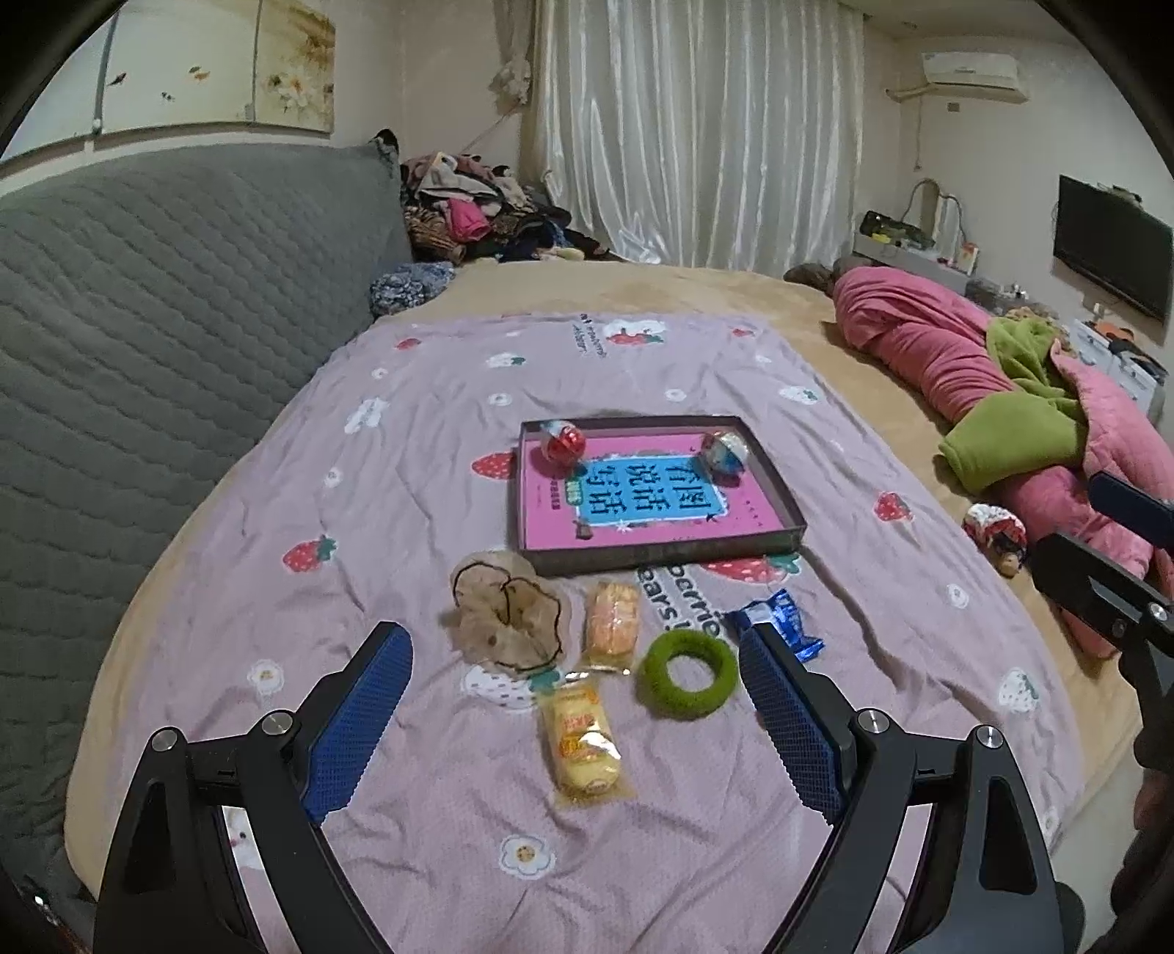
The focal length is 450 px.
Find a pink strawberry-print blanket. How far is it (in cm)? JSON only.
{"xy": [344, 521], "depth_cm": 47.0}
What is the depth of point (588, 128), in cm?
187.5
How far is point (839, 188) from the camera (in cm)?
216.7
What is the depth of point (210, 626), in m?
0.33
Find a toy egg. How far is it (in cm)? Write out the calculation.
Pixel: (564, 445)
Edge pixels: (563, 420), (563, 467)
Size in the image = 467 - 420 = 47 px
True size: about 5.6 cm
Distance = focal length * true size / size in the image = 450 * 5.6 / 47 = 53.6 cm
